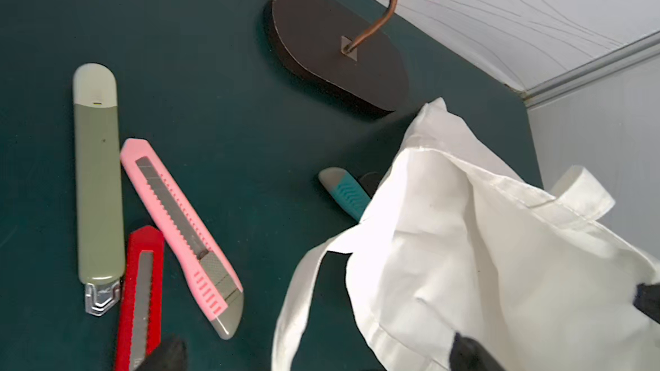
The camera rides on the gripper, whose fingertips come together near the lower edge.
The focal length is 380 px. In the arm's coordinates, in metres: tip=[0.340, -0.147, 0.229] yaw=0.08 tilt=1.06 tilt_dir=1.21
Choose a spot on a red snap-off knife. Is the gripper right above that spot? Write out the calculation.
Red snap-off knife: pixel (141, 292)
Where the gripper would land: (127, 350)
Error right in the image ≈ 0.003 m
Error up in the image ≈ 0.033 m
Image right, in the arm's axes = (cos(yaw), sin(yaw)) = (cos(0.08), sin(0.08)) = (0.997, 0.080)
Image up, in the arm's axes = (-sin(yaw), cos(yaw)) = (-0.080, 0.997)
Move = error right * image right + error up * image up = 0.003 * (0.997, 0.080) + 0.033 * (-0.080, 0.997) = (0.000, 0.033) m
Target = tip + move = (0.340, -0.147) + (0.000, 0.033) = (0.340, -0.114) m
Length of the move = sqrt(0.000^2 + 0.033^2) = 0.033 m
Lined up (within 0.02 m)? 0.033 >= 0.02, so no
